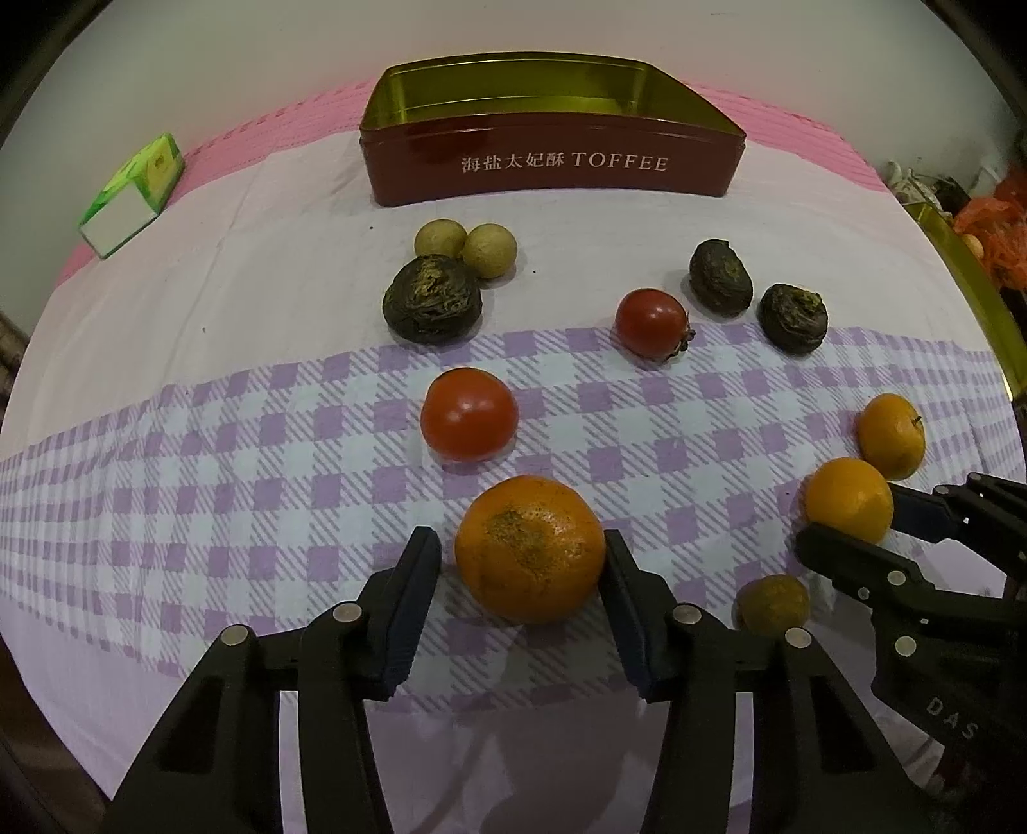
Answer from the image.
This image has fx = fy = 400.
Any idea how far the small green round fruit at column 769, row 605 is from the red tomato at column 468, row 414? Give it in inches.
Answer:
4.6 inches.
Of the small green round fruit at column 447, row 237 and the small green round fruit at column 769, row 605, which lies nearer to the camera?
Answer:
The small green round fruit at column 769, row 605.
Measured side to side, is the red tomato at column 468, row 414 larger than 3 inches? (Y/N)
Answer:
N.
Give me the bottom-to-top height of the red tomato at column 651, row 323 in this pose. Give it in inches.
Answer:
0.9 inches.
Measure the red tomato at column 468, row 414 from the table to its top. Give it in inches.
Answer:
1.0 inches.
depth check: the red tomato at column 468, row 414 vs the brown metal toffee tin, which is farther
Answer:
The brown metal toffee tin.
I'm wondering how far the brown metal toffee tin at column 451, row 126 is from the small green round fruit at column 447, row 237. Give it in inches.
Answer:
2.7 inches.
